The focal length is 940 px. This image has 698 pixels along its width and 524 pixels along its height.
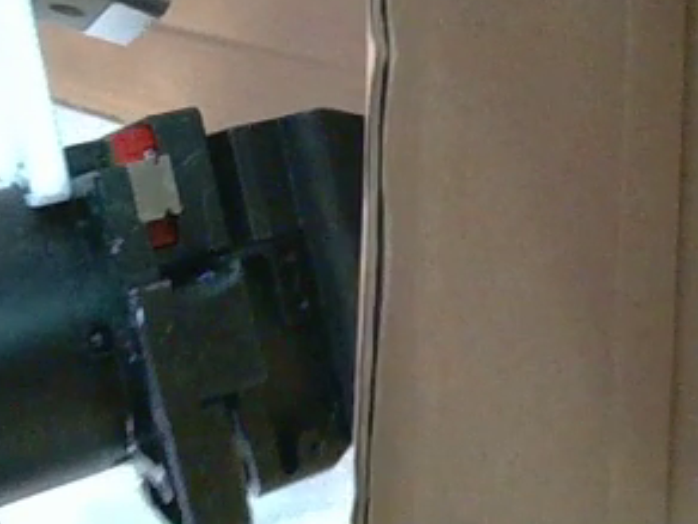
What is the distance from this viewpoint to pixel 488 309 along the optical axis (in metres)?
0.178

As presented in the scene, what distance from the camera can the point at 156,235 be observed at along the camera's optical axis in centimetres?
14.9

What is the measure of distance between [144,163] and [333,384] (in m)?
0.051

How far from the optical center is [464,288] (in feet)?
0.548

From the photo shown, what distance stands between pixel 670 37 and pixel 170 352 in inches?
8.57

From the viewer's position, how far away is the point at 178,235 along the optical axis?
0.493ft

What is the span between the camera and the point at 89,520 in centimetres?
45.0

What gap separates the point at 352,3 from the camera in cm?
37.1

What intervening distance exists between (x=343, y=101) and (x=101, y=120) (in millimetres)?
132

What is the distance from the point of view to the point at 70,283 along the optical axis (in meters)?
0.154

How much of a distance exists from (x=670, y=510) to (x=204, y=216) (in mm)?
231

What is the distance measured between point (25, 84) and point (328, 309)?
0.064m

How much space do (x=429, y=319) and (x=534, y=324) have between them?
2.04 inches

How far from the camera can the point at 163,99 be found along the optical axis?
16.50 inches

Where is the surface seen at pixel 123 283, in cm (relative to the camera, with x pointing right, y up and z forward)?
(-3.4, -0.3, 13.9)

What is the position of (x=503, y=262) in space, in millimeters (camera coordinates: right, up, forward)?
(29, 0, 183)

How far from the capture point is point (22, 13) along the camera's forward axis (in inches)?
6.04

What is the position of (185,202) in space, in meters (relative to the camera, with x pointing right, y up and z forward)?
(-0.027, 0.010, 0.151)
